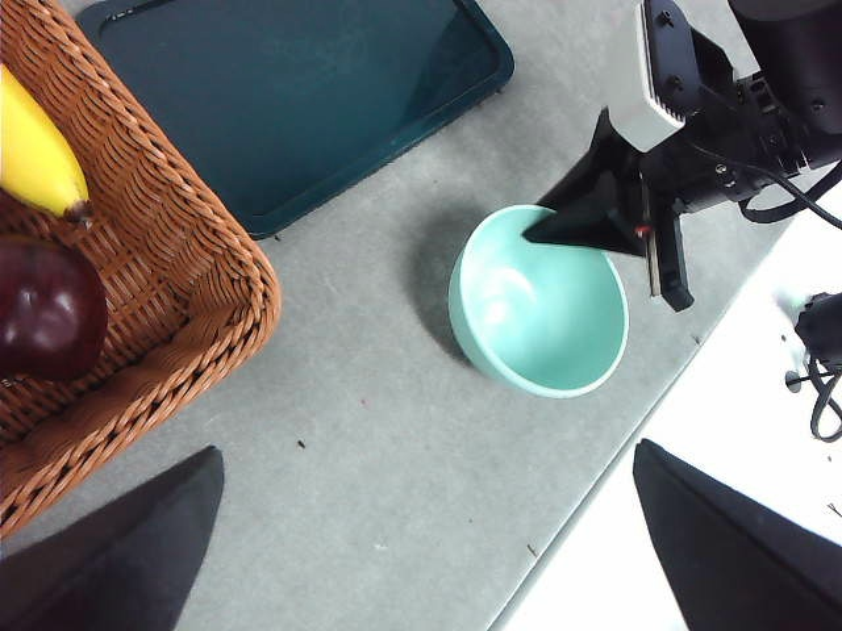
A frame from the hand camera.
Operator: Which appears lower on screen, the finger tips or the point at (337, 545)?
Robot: In the photo, the point at (337, 545) appears lower than the finger tips.
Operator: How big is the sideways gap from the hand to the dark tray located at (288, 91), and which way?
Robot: Close to 0.092 m left.
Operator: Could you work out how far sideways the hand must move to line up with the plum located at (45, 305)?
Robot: 0.157 m left, more or less.
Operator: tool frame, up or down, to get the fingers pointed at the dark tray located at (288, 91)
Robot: Move the gripper up.
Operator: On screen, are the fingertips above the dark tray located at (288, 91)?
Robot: No.
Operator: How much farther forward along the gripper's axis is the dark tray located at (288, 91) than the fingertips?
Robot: Roughly 0.305 m ahead of the tips.
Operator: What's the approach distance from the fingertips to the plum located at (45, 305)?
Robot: 0.124 m forward.
